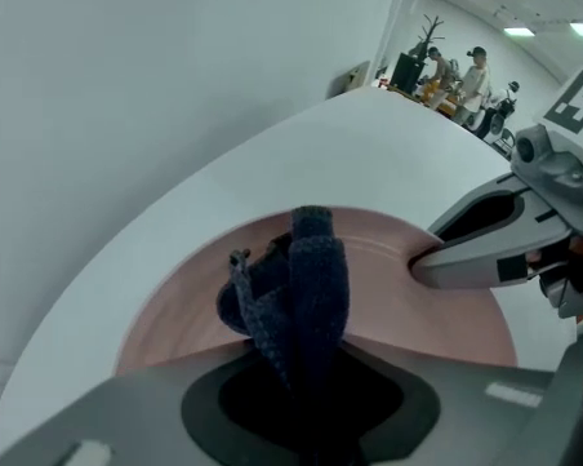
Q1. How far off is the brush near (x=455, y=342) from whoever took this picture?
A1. No brush visible

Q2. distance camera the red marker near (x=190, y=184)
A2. No red marker visible

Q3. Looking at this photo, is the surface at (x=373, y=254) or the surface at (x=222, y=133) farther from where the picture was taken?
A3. The surface at (x=222, y=133)

